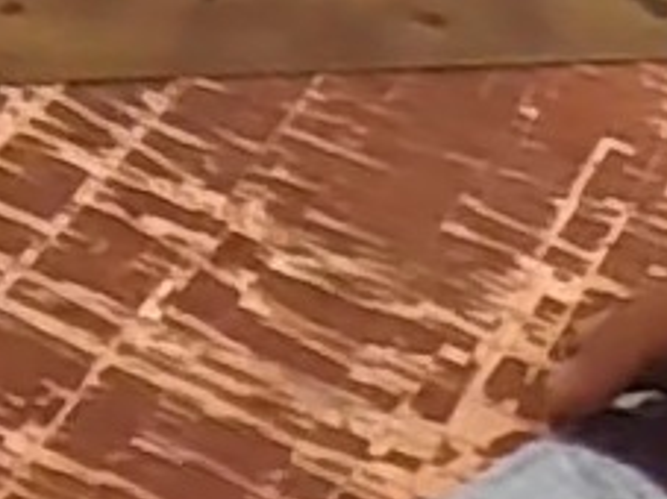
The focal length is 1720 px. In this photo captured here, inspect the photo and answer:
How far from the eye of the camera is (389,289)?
1.492 feet

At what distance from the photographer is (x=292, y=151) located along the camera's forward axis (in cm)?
48.5

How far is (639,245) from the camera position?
461 millimetres

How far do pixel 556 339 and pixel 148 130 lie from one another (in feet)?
0.438

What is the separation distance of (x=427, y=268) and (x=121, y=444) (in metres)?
0.094

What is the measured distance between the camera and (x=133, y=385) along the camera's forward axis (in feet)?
1.432

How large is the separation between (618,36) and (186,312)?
0.521 ft

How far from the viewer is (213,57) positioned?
0.508m

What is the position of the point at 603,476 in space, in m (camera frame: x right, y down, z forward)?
(0.066, 0.055, 0.419)

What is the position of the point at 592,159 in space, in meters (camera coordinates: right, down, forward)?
(0.073, -0.025, 0.481)

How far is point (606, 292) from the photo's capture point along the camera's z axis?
0.452 meters

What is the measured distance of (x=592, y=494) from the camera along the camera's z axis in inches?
16.23

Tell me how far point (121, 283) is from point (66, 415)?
0.043 meters

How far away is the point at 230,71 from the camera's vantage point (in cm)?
50.6

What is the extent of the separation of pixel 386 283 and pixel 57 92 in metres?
0.118

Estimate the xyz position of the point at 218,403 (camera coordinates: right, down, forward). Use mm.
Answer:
(-29, 38, 432)

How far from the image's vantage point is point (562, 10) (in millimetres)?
516

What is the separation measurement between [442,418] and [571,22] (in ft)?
0.477
